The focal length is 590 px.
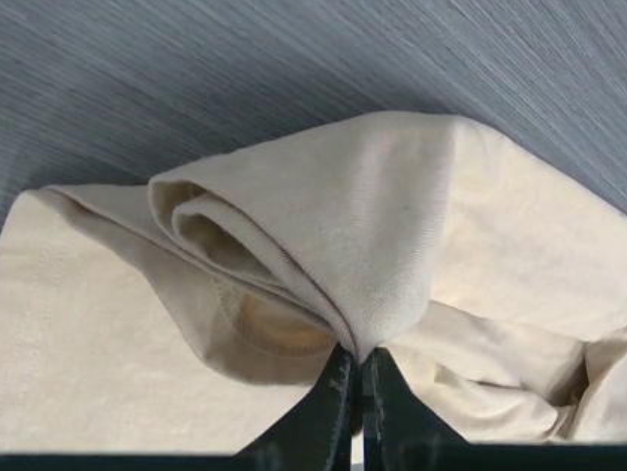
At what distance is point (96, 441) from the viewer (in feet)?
0.851

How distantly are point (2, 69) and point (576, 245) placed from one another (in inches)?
12.68

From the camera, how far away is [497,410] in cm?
37.9

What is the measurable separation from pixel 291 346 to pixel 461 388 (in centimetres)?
16.7

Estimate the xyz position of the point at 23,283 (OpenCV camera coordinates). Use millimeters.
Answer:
(-105, 18, 224)

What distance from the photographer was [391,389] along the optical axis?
103 millimetres

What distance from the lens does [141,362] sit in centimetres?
25.9

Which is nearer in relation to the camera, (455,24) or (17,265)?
(17,265)

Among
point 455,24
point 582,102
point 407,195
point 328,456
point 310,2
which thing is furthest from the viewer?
point 582,102

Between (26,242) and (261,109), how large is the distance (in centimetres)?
10.1

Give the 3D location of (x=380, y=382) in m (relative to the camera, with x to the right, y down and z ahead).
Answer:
(0.013, 0.027, 0.107)

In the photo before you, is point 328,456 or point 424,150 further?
point 424,150

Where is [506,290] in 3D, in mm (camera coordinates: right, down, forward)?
(116, 33, 342)

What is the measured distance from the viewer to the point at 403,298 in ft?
0.572

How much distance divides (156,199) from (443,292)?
0.179 m

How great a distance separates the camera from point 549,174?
1.086 feet

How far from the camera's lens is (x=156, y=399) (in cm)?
26.8

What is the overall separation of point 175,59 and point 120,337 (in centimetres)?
11.4

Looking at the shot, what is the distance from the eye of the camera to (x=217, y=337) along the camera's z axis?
234 millimetres

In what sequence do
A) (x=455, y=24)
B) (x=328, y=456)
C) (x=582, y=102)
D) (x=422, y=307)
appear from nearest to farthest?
(x=328, y=456), (x=422, y=307), (x=455, y=24), (x=582, y=102)

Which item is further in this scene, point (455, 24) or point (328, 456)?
point (455, 24)

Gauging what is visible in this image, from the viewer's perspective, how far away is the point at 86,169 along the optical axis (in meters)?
0.223

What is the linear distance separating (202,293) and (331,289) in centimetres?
8.4
